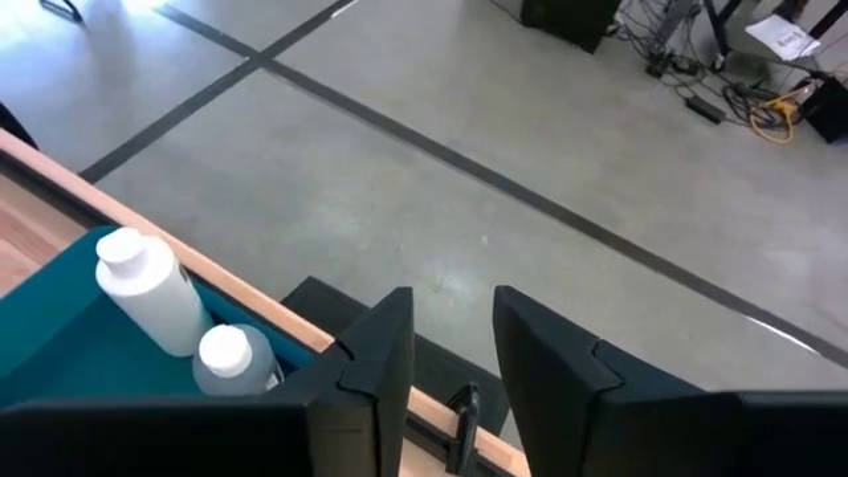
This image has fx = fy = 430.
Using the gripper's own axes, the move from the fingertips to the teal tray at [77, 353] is 0.33 meters to the left, 0.19 meters down and 0.23 meters forward.
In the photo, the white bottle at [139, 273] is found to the left of the gripper.
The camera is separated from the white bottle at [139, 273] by 0.30 meters.
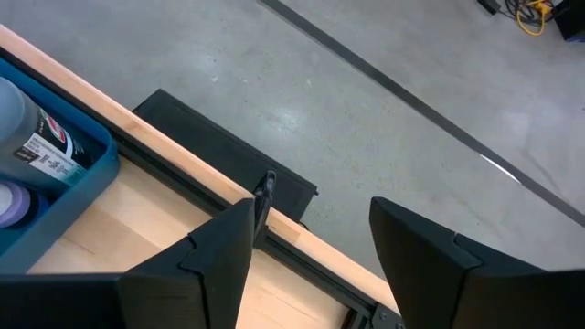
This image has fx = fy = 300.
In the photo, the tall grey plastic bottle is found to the left of the gripper.
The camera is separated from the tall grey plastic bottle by 0.20 meters.
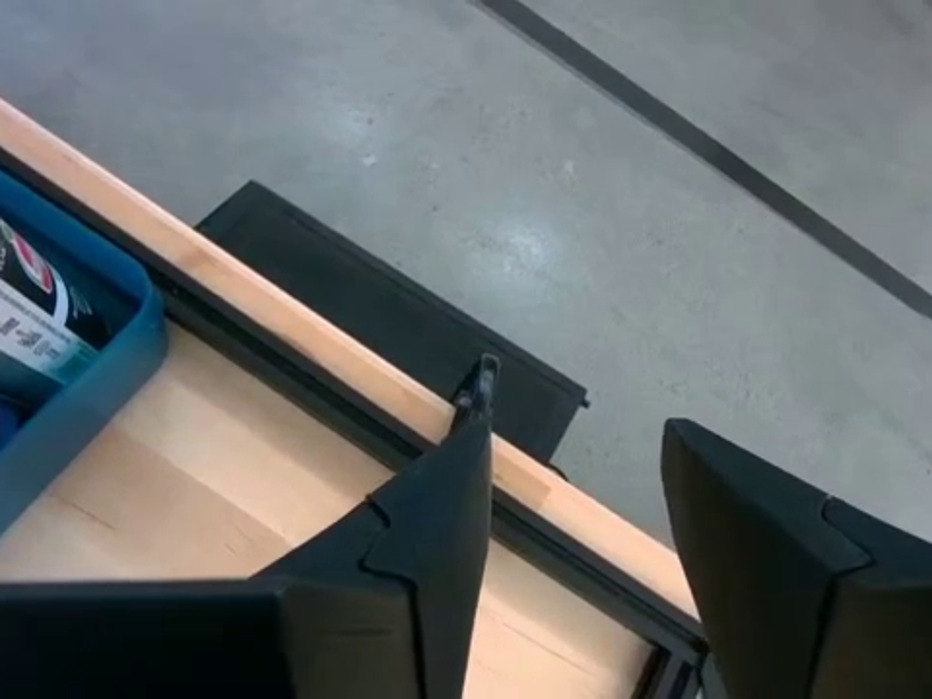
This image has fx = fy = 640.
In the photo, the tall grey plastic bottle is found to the left of the gripper.
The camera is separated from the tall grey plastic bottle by 0.20 meters.
